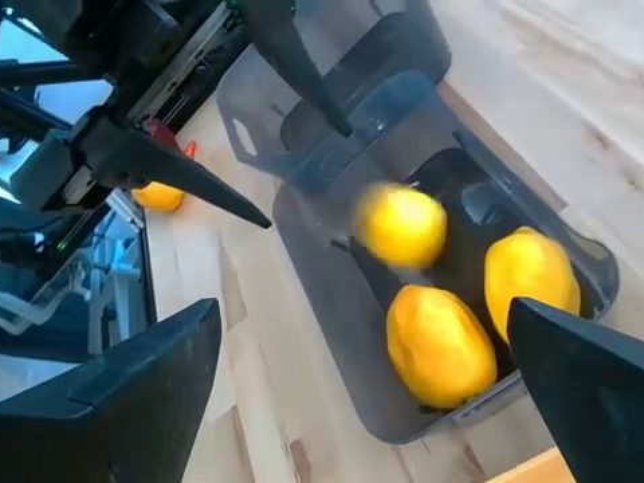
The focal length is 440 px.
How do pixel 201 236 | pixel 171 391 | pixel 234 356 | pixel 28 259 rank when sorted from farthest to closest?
pixel 28 259 → pixel 201 236 → pixel 234 356 → pixel 171 391

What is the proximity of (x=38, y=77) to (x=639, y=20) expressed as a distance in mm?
603

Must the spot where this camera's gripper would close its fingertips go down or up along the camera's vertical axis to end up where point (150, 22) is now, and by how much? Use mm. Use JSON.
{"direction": "up", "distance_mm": 109}

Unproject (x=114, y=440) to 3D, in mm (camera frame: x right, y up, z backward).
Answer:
(-30, -29, -64)

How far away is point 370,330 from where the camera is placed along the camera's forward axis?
325mm

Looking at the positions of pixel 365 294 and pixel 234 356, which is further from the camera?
pixel 234 356

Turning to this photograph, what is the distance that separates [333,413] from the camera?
1.064 feet

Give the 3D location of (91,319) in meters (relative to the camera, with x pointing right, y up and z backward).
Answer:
(-1.135, -0.388, -2.167)

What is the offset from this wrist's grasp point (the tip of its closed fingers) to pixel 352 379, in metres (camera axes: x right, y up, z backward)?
(0.010, -0.084, -0.216)

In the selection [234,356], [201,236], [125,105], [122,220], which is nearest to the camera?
[125,105]

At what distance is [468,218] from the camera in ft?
1.006

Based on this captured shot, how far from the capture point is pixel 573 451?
8.3 centimetres

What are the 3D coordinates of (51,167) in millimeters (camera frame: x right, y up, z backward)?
(-115, 32, -187)

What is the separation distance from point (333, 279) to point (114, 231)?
2.475 metres

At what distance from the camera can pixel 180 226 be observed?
55.0cm

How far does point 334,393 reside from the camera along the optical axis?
0.330 meters

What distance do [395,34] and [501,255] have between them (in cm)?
27.0

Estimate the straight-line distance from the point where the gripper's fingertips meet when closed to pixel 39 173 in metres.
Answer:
0.163

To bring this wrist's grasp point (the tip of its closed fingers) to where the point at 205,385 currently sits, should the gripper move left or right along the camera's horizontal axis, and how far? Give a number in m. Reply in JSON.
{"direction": "left", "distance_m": 0.039}

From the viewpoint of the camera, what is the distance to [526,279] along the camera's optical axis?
221 mm

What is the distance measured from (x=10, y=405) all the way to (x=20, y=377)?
2397 mm

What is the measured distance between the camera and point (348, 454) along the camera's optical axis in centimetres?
30.6

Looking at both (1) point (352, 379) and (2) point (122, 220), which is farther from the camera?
(2) point (122, 220)

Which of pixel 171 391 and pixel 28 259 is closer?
pixel 171 391

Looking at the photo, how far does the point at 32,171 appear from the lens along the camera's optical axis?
0.618 feet

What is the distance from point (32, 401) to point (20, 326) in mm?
2104

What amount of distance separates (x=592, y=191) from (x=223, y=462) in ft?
1.159
